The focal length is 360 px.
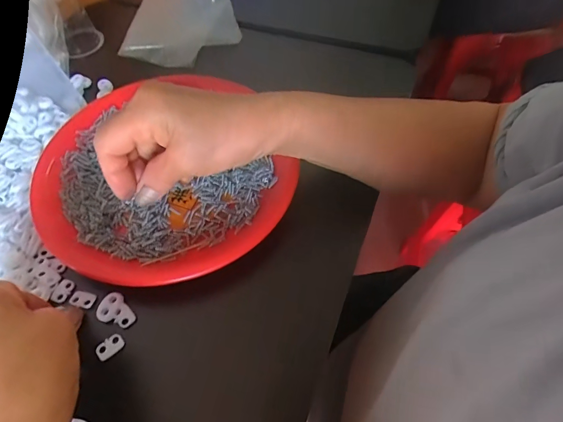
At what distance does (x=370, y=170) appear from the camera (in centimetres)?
30.3

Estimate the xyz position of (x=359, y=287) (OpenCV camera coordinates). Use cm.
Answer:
(11.2, 10.9, 51.7)

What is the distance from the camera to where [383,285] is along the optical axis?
50.8 centimetres

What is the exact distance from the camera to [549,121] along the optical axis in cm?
24.4

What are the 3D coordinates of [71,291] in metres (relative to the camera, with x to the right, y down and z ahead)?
(-0.167, 0.064, 0.287)

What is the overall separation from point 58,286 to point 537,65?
1022 mm

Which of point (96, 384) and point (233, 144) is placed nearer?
point (233, 144)

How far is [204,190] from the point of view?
32.7 cm

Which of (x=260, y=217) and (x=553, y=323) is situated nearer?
(x=553, y=323)

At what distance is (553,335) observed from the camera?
168 millimetres

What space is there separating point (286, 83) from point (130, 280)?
43.8 cm

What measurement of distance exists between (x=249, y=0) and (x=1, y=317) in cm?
76.7

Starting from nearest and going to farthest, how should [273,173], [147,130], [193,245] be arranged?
[147,130] < [193,245] < [273,173]

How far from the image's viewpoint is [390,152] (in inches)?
11.64

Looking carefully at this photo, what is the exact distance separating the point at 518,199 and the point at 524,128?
59 millimetres

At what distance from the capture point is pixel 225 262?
27.3cm

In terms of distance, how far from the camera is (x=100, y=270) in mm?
268

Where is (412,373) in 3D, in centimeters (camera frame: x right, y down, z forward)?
(8.2, 10.1, 22.5)

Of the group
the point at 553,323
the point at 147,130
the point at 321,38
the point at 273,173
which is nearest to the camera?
the point at 553,323

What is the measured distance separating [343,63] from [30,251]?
0.418 meters

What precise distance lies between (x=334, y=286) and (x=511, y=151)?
0.611 ft

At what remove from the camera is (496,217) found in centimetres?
26.6
